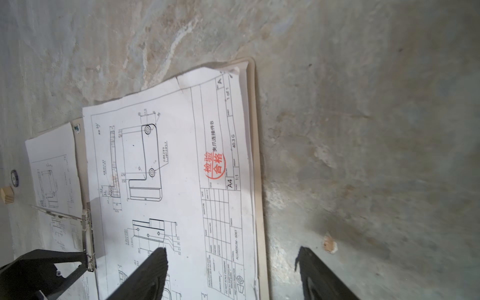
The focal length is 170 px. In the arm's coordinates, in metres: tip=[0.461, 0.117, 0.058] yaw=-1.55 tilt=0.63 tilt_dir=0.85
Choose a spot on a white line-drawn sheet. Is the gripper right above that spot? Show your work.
White line-drawn sheet: pixel (50, 149)
Where the gripper would land: (254, 227)
Error right in the image ≈ -0.370 m
Error up in the image ≈ 0.058 m
Image right, in the arm's axes = (cos(yaw), sin(yaw)) = (cos(-1.55), sin(-1.55)) = (0.021, -1.000)
Image up, in the arm's axes = (-sin(yaw), cos(yaw)) = (1.000, 0.021)
Move = error right × image right + error up × image up = -0.370 × (0.021, -1.000) + 0.058 × (1.000, 0.021) = (0.050, 0.371) m
Target = tip + move = (0.461, 0.117) + (0.050, 0.371) = (0.511, 0.488) m
Distance to move = √(0.050² + 0.371²) = 0.374 m
Lined up (within 0.02 m)? 0.374 ≥ 0.02, so no
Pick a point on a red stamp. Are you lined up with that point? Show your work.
Red stamp: pixel (214, 167)
Where the gripper would land: (254, 227)
Error right in the image ≈ -0.034 m
Error up in the image ≈ 0.043 m
Image right, in the arm's axes = (cos(yaw), sin(yaw)) = (cos(-1.55), sin(-1.55)) = (0.021, -1.000)
Image up, in the arm's axes = (-sin(yaw), cos(yaw)) = (1.000, 0.021)
Move = error right × image right + error up × image up = -0.034 × (0.021, -1.000) + 0.043 × (1.000, 0.021) = (0.042, 0.035) m
Target = tip + move = (0.461, 0.117) + (0.042, 0.035) = (0.503, 0.152) m
Distance to move = √(0.042² + 0.035²) = 0.055 m
Lined up (within 0.02 m)? 0.055 ≥ 0.02, so no
